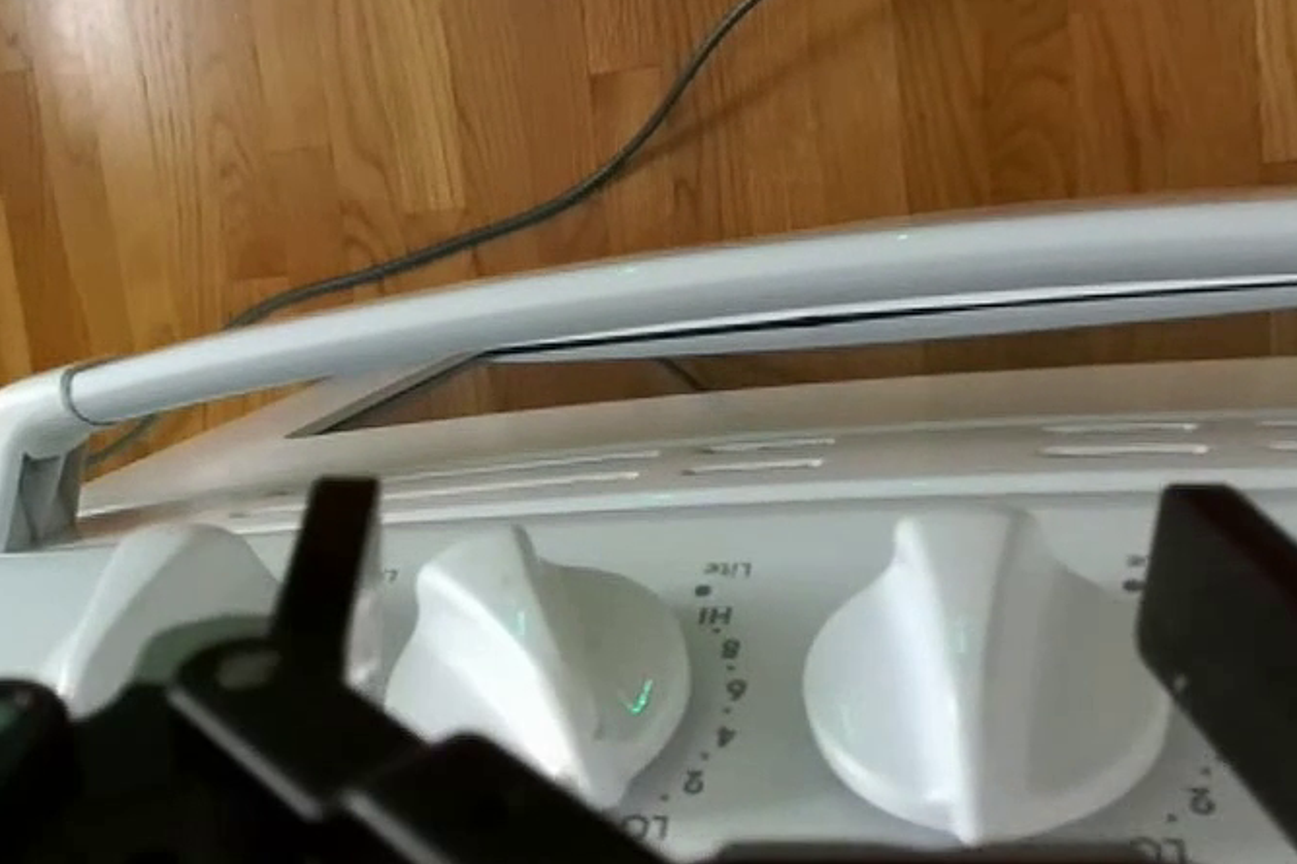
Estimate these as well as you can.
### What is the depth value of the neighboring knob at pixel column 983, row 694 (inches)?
Looks like 7.6 inches.

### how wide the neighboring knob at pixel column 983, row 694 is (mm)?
Around 47 millimetres across.

